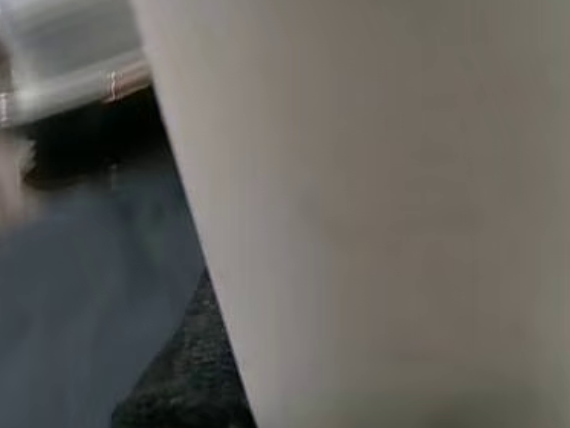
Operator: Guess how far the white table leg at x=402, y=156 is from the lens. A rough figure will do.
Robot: 0.05 metres
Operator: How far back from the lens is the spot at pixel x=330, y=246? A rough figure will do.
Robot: 0.06 metres
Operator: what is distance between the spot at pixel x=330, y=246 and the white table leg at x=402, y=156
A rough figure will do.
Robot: 0.01 metres
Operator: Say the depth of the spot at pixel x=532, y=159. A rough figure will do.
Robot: 0.05 metres
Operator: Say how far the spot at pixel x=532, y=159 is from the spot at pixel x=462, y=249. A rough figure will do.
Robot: 0.01 metres
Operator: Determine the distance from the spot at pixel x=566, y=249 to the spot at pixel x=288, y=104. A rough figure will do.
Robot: 0.03 metres
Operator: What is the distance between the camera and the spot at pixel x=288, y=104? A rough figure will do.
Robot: 0.05 metres
